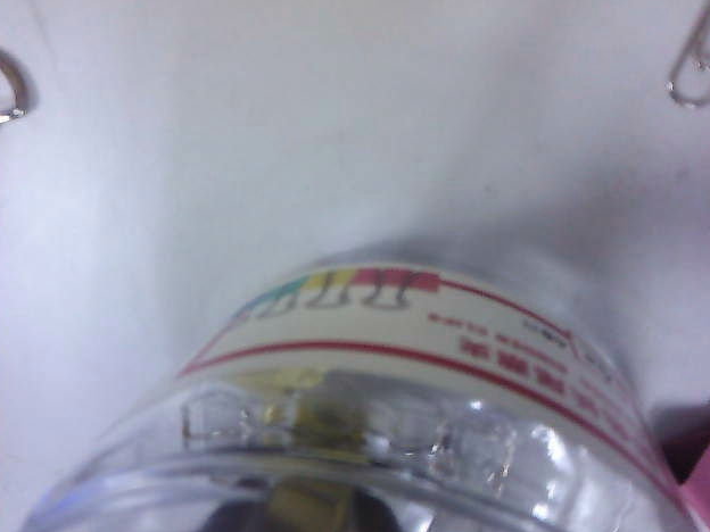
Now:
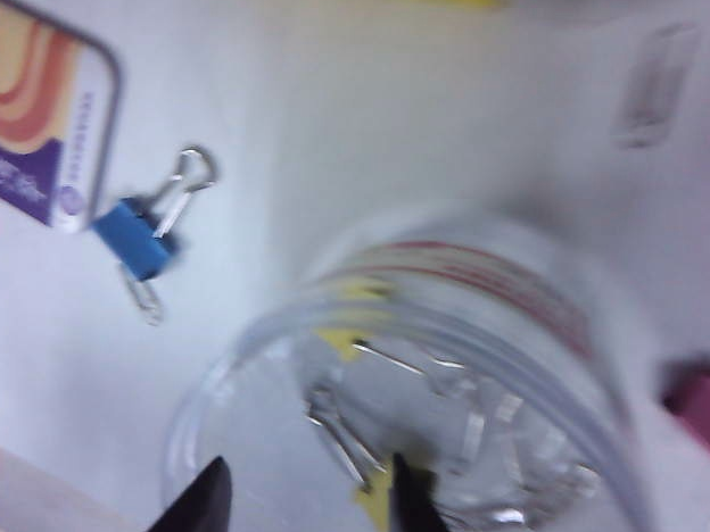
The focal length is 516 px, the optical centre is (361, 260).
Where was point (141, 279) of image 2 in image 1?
out of view
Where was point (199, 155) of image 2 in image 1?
[6, 67]
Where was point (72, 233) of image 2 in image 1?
out of view
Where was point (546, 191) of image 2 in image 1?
[537, 161]
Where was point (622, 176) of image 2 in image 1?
[650, 146]
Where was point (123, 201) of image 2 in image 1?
out of view
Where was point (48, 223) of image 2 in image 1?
out of view
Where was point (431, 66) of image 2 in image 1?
out of view
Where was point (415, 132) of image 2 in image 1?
[346, 53]
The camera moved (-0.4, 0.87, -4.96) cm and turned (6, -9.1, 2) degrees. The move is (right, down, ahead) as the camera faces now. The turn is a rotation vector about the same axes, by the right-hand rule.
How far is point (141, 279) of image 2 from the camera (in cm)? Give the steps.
Same point in image 1: out of view, so can't triangulate
Depth by eye ≈ 17.8 cm
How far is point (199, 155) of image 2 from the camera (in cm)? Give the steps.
Same point in image 1: (6, 67)
Lens distortion: small
Without the rotation = (6, 67) rotated by (-6, 9.1, -2) degrees = (119, 150)
Shift in x = 119 − 199 = -80 px
Pixels from centre = 119 − 361 = -242 px
Depth = (focal length × move right − pixels from centre × move ahead) ÷ shift = (516 × (-0.4) − (-242) × (-4.96)) ÷ (-80) = (-206.4 − 1200.32) ÷ (-80) = -1406.72 ÷ (-80) = 17.6 cm
